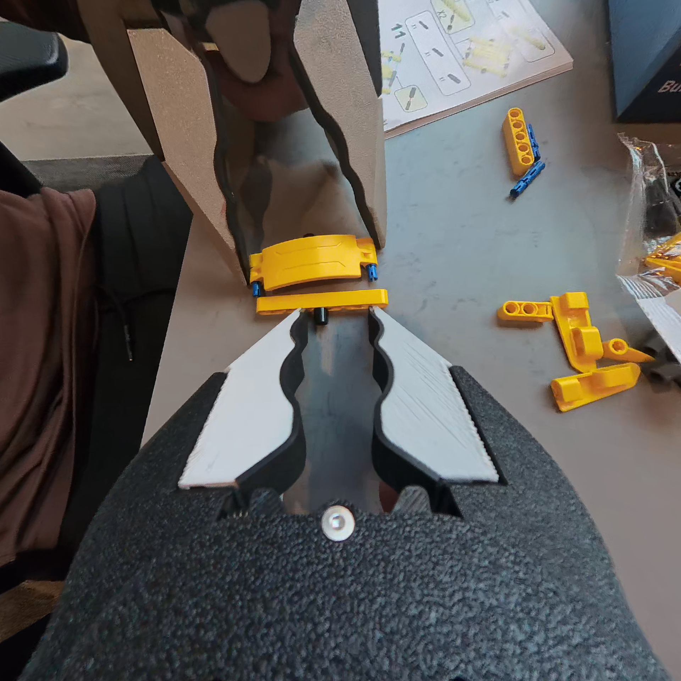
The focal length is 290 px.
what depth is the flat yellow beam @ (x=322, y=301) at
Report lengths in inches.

6.0 in

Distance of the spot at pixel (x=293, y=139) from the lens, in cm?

18.9 cm

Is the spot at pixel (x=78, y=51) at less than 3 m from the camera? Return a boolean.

true

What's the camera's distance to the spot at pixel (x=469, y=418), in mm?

78 mm

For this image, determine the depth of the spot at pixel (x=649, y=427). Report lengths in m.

0.126 m

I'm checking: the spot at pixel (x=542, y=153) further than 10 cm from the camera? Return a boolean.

true

